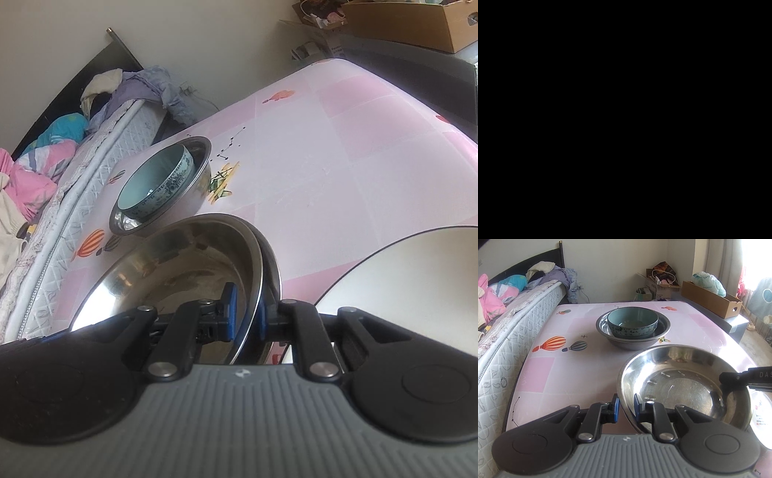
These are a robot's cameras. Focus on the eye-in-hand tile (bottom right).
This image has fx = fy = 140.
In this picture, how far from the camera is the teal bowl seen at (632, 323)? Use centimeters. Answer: Around 33.7 centimeters
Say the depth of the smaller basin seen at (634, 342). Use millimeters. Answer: Around 251 millimeters
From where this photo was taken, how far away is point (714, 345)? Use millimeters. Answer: Around 315 millimeters
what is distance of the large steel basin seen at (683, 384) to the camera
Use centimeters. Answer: Around 20.3 centimeters
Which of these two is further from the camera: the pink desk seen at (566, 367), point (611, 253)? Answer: Point (611, 253)
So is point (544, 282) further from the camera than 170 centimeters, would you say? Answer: No
